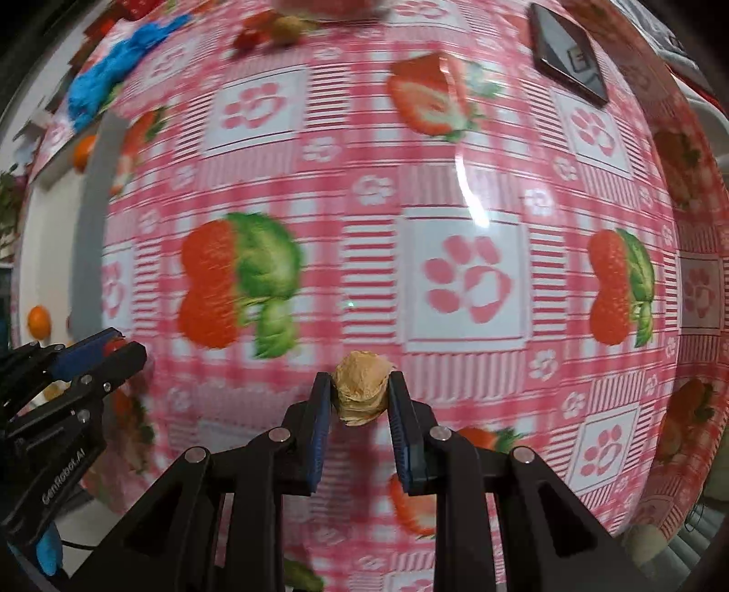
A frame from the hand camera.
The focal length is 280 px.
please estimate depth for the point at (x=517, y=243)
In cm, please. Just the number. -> 13.1
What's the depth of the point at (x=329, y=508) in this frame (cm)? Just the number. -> 14.4
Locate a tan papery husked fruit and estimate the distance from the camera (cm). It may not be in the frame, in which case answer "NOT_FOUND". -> (x=360, y=394), 10.1 centimeters
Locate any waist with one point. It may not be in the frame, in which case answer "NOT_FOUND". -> NOT_FOUND
